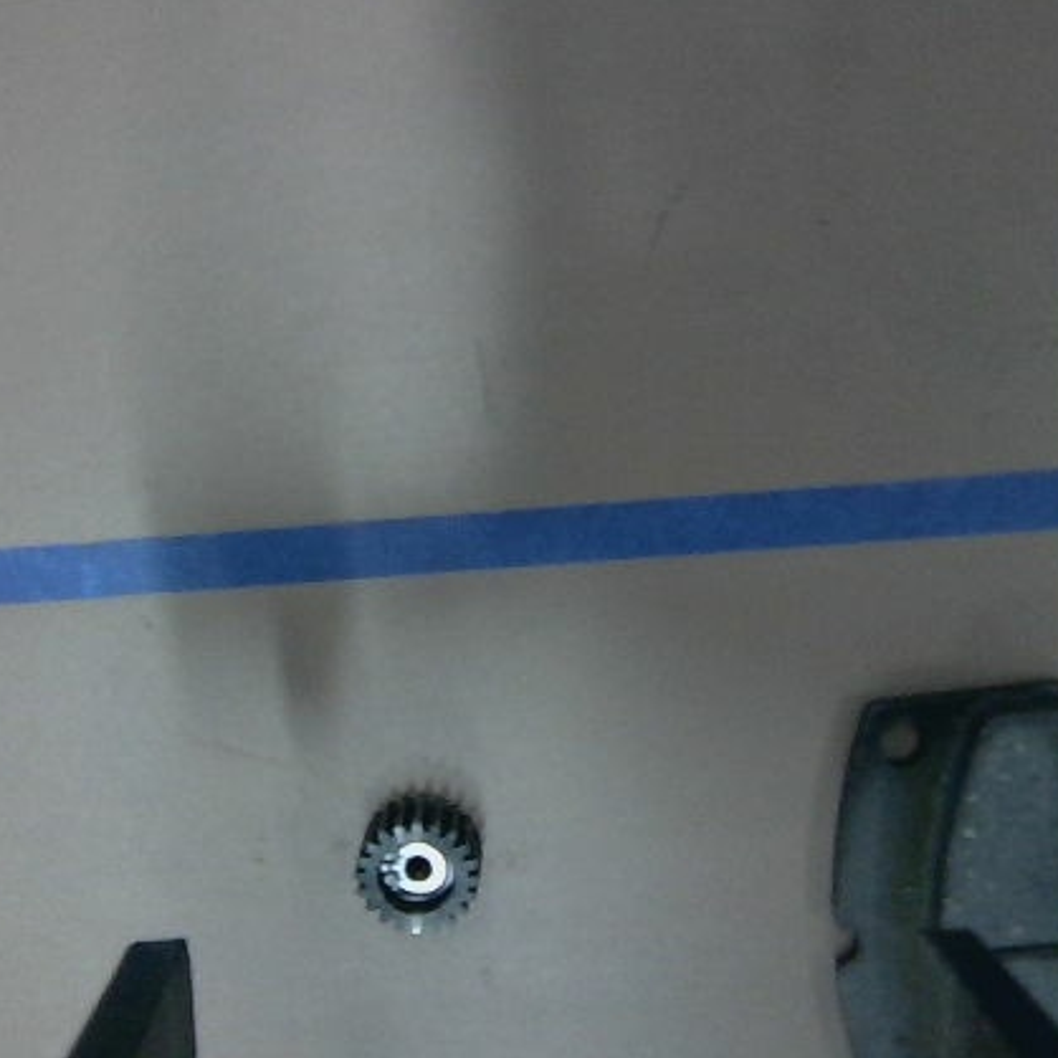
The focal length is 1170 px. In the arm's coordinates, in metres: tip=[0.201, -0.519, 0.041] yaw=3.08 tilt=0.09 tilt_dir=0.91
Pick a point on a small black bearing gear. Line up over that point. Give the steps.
Small black bearing gear: pixel (421, 856)
Where the gripper would land: (537, 811)
Offset right in the image ≈ -0.020 m
Offset up in the image ≈ -0.006 m
Image right, in the arm's axes = (cos(yaw), sin(yaw)) = (cos(3.08), sin(3.08)) = (-0.998, 0.062)
Image up, in the arm's axes = (-sin(yaw), cos(yaw)) = (-0.062, -0.998)
Move = offset right * image right + offset up * image up = -0.020 * (-0.998, 0.062) + (-0.006) * (-0.062, -0.998) = (0.020, 0.005) m
Target = tip + move = (0.201, -0.519) + (0.020, 0.005) = (0.221, -0.514) m
Distance to move = sqrt(0.020^2 + 0.005^2) = 0.021 m
Lined up before moving (within 0.02 m)? 0.021 >= 0.02, so no
